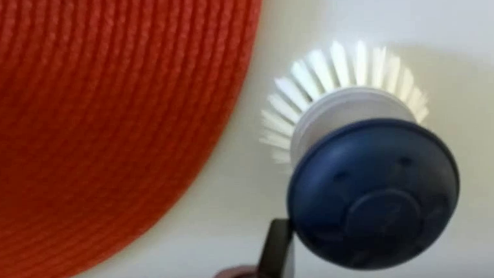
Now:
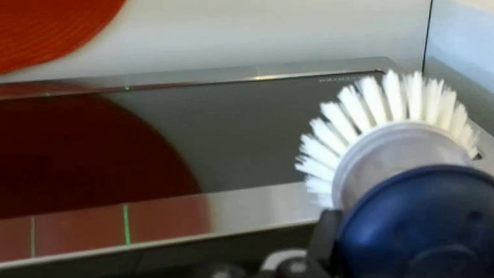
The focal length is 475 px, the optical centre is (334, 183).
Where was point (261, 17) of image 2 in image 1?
hidden
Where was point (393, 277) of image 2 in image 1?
moved
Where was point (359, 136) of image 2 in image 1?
moved
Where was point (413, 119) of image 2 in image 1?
moved
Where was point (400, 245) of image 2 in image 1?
moved
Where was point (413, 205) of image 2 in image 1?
moved
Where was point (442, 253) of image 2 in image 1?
moved
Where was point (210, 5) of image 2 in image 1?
hidden
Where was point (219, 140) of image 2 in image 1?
out of view
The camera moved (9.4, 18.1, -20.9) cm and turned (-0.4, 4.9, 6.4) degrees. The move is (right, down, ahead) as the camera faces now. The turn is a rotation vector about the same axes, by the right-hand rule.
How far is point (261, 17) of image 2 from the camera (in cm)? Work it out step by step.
In image 1: hidden, so can't triangulate
Depth by eye ≈ 46.3 cm
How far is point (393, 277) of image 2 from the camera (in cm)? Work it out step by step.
In image 1: it moved, so can't triangulate
Depth by eye ≈ 13.2 cm
